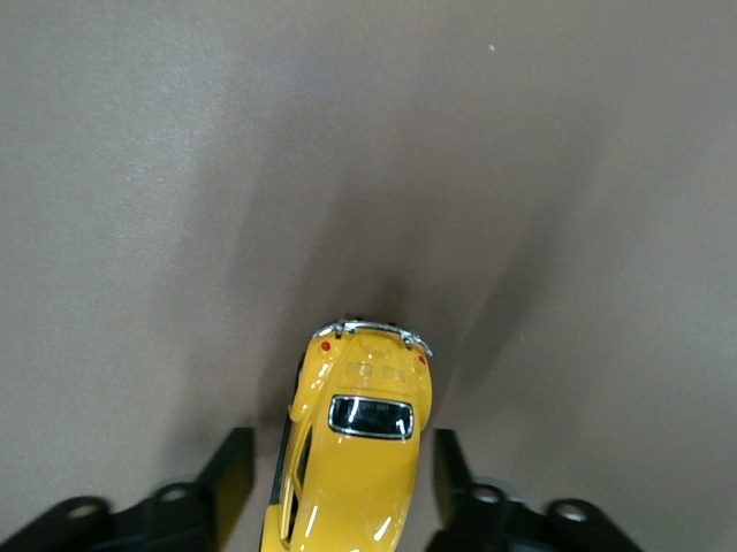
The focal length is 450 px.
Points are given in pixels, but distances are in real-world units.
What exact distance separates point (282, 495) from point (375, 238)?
8.9 cm

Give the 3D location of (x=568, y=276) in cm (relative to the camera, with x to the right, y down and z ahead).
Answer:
(7.3, -0.2, 16.5)

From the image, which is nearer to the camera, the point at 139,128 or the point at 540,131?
the point at 139,128

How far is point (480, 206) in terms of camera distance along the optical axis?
0.153 m

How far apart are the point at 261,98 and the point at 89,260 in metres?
0.072

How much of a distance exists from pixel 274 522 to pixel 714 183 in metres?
0.202

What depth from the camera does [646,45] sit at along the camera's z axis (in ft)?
0.490

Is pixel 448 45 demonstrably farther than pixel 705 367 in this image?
No

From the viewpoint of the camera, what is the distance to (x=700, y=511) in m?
0.208

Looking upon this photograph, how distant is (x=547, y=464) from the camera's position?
185 millimetres

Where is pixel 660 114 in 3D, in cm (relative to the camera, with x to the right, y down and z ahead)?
(10.2, -5.9, 15.6)

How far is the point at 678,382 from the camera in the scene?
18.7 centimetres

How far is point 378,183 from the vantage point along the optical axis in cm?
14.5

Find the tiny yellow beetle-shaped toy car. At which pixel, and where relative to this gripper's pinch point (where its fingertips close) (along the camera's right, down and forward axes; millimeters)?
(351, 455), offset (4, -10, -32)

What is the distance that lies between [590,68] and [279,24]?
102 millimetres

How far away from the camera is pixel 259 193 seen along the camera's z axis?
13.9cm

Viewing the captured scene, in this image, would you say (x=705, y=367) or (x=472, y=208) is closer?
(x=472, y=208)

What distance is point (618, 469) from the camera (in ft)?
0.632
